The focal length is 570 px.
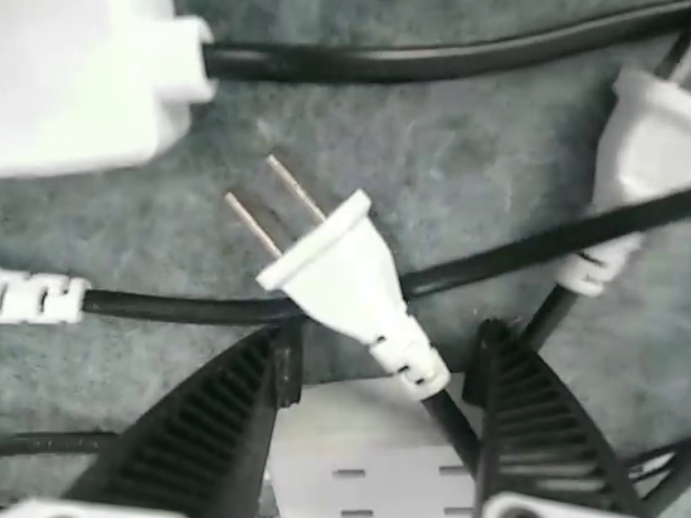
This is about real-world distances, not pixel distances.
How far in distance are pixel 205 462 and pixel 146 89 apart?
0.193 ft

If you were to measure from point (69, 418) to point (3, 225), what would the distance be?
0.053 m

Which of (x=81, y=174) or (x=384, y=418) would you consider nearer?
(x=81, y=174)

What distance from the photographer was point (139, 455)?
0.290 ft

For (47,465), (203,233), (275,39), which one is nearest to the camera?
(275,39)

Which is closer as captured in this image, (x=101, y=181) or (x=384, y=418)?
(x=101, y=181)

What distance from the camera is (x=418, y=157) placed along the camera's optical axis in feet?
0.362

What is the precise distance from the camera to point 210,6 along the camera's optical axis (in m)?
0.097

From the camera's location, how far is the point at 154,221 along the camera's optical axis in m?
0.117

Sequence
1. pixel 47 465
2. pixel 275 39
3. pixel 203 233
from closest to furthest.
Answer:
pixel 275 39 → pixel 203 233 → pixel 47 465

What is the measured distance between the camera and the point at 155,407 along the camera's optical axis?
3.87 inches

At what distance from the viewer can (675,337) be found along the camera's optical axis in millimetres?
125

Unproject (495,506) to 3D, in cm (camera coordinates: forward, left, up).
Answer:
(7.5, -2.0, -3.2)

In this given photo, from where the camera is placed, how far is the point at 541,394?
0.101 m

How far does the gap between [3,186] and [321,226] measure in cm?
6.3

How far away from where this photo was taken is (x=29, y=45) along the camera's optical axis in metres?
0.083

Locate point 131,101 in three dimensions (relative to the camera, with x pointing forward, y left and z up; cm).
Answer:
(8.7, 3.3, 2.4)

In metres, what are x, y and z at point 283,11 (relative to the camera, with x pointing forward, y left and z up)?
(0.096, 0.011, 0.042)

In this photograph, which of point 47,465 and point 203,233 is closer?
point 203,233

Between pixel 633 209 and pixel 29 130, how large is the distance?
0.334 feet

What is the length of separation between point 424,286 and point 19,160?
0.077 metres

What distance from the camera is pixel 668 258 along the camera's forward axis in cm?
11.6

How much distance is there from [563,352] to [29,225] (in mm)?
118
